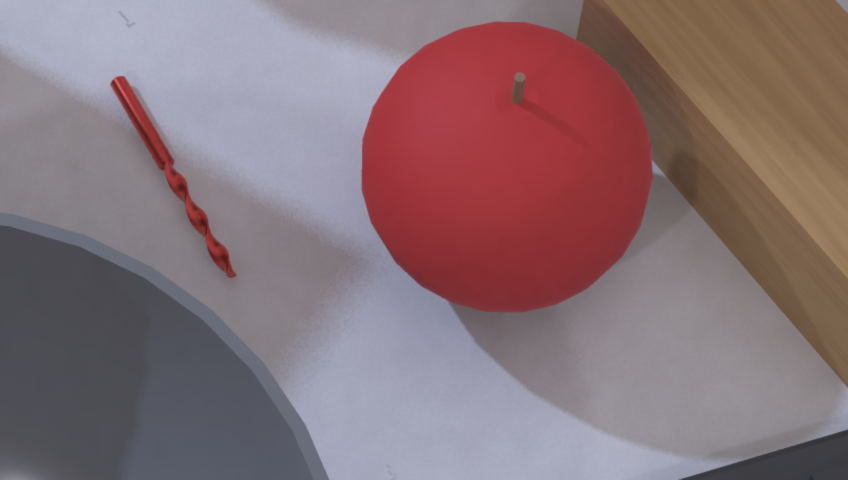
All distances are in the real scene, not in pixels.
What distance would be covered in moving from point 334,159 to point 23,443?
11.4cm

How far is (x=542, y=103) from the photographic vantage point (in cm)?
49.2

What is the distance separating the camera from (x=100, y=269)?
0.463m

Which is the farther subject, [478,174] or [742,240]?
[742,240]

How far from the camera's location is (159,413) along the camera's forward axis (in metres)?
0.484

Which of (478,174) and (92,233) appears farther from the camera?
(92,233)

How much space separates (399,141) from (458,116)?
0.016 m

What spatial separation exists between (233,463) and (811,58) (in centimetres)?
17.7

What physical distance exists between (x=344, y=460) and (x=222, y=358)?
74 mm

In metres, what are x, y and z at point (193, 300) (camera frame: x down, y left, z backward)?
(0.013, 0.049, -0.455)

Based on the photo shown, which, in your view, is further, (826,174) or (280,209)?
(280,209)

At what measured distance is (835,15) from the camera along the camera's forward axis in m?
0.535

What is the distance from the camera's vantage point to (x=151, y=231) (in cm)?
54.6

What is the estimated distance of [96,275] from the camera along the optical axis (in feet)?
1.528

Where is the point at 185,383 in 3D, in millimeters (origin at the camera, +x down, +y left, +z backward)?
(32, 53, -475)

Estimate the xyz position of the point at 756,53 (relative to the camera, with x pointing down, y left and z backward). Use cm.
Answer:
(-4.6, -8.2, -52.9)

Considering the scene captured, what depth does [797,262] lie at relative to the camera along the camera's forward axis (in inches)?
20.50

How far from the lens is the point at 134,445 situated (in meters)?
0.492

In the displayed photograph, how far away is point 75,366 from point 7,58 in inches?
4.50

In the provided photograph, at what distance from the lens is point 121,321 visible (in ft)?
1.557

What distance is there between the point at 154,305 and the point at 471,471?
100 mm
